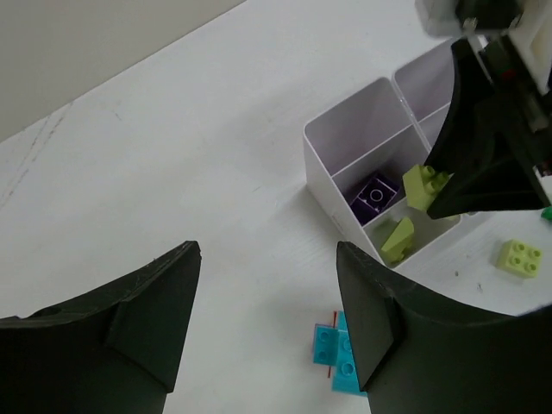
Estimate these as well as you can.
Trading the positions of the green lego at pixel (520, 259) and the green brick at pixel (399, 241), which of them, the green lego at pixel (520, 259) or the green brick at pixel (399, 241), moves to the right?

the green brick

Suppose someone at the camera is told the green brick at pixel (399, 241) is leftward of the green lego at pixel (520, 259). Were they told the truth?

yes

